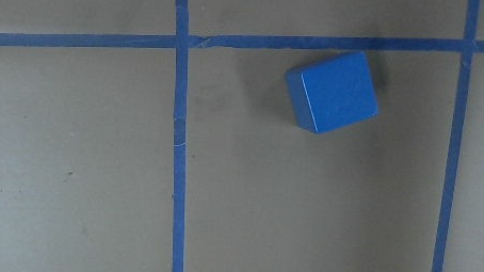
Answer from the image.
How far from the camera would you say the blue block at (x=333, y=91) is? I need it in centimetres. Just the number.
36.5
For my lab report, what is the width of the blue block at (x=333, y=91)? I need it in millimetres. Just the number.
61
